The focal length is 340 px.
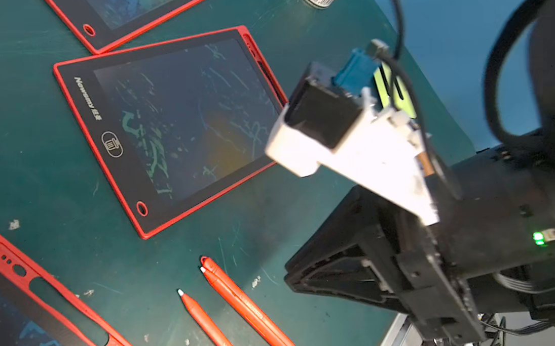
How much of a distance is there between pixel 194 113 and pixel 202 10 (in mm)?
118

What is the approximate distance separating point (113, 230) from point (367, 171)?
0.540ft

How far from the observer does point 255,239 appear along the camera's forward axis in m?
0.295

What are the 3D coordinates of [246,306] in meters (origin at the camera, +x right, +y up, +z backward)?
(-0.026, -0.098, -0.263)

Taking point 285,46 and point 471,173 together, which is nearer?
point 471,173

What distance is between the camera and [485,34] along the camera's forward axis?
1.971ft

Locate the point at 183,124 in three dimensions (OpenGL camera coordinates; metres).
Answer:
(-0.082, 0.038, -0.285)

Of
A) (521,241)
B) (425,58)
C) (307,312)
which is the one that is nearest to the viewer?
(521,241)

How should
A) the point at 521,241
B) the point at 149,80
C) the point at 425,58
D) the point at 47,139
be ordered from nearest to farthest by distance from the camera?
the point at 521,241
the point at 47,139
the point at 149,80
the point at 425,58

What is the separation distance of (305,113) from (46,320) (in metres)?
0.182

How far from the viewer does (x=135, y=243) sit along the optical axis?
0.225 m

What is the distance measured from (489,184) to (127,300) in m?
0.211

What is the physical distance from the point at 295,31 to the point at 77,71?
27.8 centimetres

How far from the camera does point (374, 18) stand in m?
0.584

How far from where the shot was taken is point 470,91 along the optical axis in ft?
2.088

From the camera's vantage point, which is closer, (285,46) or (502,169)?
(502,169)

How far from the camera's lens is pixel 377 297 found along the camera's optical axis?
0.228 metres

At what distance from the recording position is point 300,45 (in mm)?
436

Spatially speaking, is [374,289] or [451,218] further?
[374,289]

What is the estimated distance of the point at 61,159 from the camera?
210mm

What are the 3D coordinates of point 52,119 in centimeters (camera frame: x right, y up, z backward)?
(-15.9, 3.6, -21.4)

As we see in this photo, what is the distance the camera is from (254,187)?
31.3cm

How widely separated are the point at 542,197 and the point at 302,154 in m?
0.103
